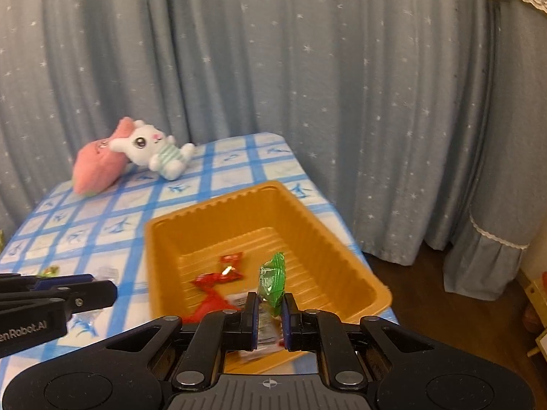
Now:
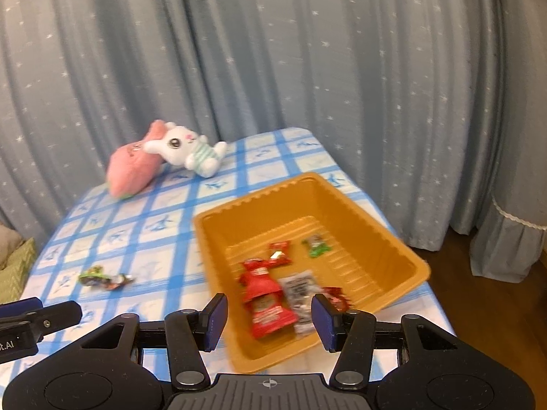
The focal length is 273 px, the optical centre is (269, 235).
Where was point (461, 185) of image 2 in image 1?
[438, 200]
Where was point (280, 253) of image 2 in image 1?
[230, 268]
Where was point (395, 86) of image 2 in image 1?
[376, 96]
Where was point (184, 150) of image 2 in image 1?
[149, 150]
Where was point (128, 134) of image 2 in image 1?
[99, 129]
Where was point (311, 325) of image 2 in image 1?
[256, 349]
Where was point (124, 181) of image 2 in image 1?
[88, 179]
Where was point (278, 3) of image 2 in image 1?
[262, 4]
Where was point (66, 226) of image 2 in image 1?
[32, 221]
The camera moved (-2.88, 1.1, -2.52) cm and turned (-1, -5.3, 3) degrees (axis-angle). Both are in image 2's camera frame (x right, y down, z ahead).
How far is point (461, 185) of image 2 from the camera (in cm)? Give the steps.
Same point in image 1: (438, 200)
Lens distortion: too large to triangulate
Depth by eye ≈ 109.7 cm
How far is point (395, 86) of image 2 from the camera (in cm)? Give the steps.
Same point in image 1: (376, 96)
Lens distortion: too large to triangulate
Depth by eye ≈ 83.2 cm
